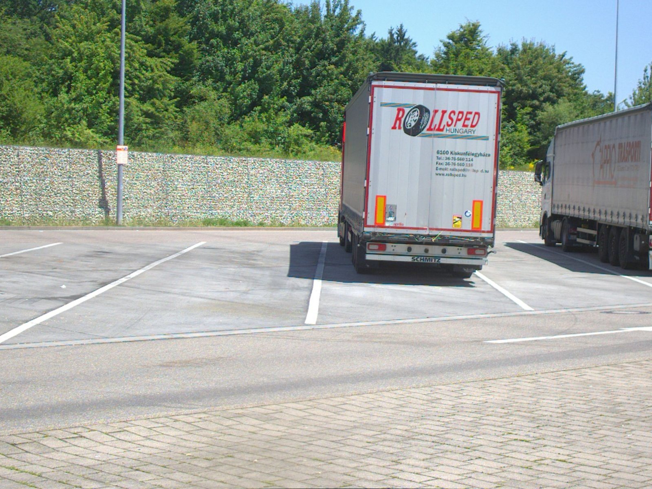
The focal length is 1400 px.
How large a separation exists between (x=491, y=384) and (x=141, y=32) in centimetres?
4275

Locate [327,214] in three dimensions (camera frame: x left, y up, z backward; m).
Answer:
(-0.05, 1.19, -55.27)

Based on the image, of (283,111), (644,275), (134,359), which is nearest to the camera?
(134,359)

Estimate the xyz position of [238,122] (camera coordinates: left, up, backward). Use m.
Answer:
(3.47, 4.85, -55.77)

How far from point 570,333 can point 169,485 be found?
457 inches

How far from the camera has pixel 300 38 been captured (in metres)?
59.7

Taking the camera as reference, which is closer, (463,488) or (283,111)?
(463,488)

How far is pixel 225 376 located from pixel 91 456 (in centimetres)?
481

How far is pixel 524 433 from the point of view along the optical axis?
9008 mm

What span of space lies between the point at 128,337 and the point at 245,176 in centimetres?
3614

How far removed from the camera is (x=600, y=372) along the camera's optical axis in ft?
39.5

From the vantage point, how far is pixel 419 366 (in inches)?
537

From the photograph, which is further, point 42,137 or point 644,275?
point 42,137

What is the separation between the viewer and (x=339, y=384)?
11.9 meters

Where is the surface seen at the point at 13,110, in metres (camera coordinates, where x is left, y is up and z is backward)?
(10.82, 4.63, -48.48)

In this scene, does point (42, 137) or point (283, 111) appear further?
point (283, 111)

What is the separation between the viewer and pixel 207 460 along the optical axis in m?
7.71

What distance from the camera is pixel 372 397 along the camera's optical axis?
1014cm

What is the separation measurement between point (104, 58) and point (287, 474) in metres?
45.4

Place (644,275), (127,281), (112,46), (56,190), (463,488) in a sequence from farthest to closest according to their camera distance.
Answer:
(112,46)
(56,190)
(644,275)
(127,281)
(463,488)

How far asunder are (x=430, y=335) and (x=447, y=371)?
14.1 ft

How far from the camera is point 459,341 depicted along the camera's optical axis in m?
16.5

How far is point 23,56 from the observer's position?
164 feet
